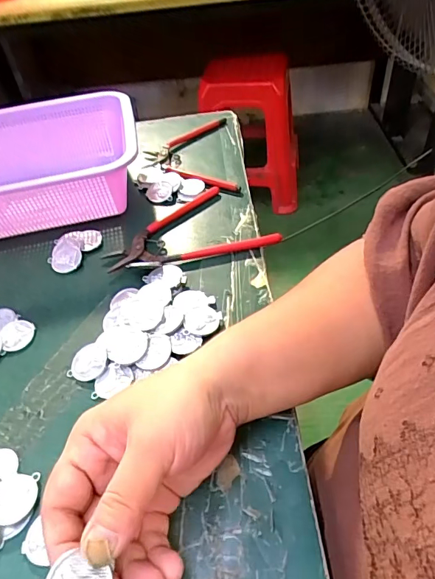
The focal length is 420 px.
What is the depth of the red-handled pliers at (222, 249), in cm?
43.7
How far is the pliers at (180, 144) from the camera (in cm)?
53.7
